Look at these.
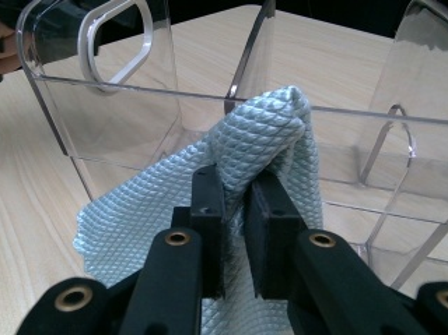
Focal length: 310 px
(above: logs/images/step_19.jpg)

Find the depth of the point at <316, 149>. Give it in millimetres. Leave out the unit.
101
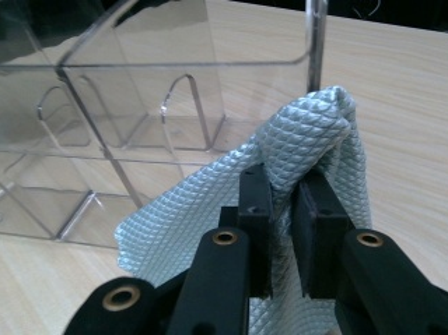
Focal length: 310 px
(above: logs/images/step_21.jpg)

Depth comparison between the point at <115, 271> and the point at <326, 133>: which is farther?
point at <115, 271>
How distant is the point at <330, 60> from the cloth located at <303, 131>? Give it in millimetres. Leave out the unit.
305
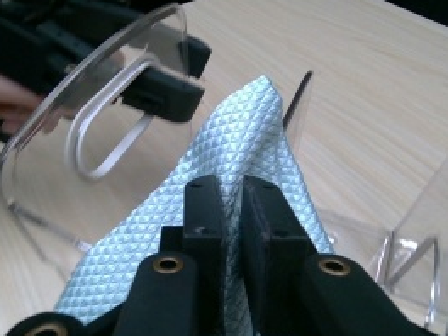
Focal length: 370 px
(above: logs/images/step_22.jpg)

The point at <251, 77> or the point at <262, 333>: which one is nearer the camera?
point at <262, 333>
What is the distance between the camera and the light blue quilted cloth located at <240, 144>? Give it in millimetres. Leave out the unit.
95
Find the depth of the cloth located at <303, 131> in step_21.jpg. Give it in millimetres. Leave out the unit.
86
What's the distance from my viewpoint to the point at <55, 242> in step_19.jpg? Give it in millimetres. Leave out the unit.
200
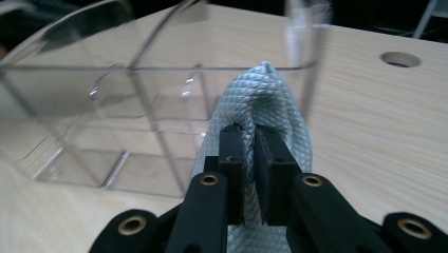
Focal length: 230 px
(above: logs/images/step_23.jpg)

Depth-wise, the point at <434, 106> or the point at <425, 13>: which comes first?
point at <434, 106>
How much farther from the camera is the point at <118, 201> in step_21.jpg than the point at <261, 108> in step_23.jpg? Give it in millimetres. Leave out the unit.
127
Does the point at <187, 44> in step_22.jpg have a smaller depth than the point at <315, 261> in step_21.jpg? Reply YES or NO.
NO
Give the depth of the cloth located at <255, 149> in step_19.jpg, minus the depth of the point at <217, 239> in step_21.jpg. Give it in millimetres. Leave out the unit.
21
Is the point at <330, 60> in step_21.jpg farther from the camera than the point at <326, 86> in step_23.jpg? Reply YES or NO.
YES
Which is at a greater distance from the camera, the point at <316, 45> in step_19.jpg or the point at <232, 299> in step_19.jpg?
point at <316, 45> in step_19.jpg
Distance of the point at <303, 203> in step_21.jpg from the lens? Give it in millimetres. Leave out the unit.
81
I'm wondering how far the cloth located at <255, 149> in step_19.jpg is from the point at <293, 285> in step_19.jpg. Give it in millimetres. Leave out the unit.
38
